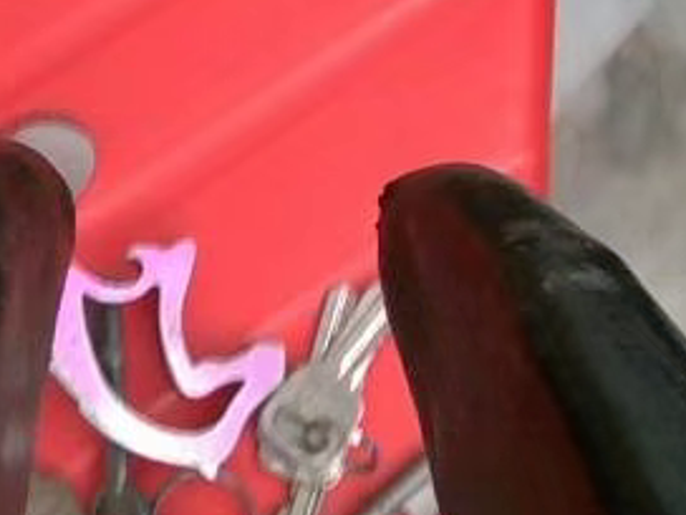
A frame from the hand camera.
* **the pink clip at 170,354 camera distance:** 227 millimetres.
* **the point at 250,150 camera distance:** 247 millimetres.
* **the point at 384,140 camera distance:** 253 millimetres.
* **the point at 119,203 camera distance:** 238 millimetres.
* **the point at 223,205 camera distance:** 241 millimetres.
